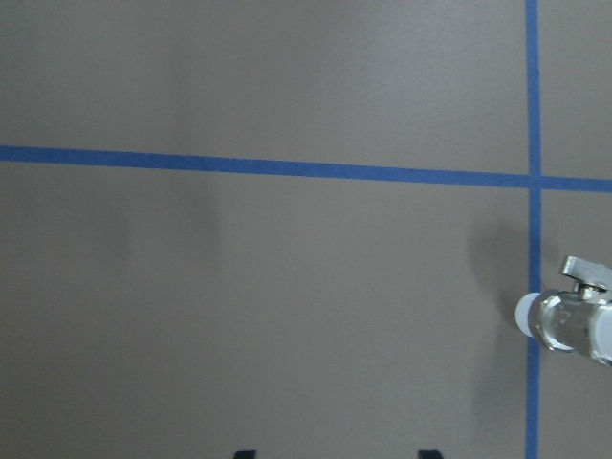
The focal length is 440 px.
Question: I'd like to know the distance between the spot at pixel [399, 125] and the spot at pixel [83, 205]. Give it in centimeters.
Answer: About 22.3 cm.

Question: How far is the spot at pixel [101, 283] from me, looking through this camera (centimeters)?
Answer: About 29.3 cm.

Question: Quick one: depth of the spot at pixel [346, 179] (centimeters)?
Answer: About 31.3 cm.

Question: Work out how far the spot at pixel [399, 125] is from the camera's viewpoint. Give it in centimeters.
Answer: About 31.8 cm.

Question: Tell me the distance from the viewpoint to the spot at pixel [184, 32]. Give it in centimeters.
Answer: About 30.3 cm.

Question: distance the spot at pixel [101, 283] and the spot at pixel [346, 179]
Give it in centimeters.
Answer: About 18.0 cm.

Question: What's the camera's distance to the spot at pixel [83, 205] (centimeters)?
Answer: About 29.3 cm.

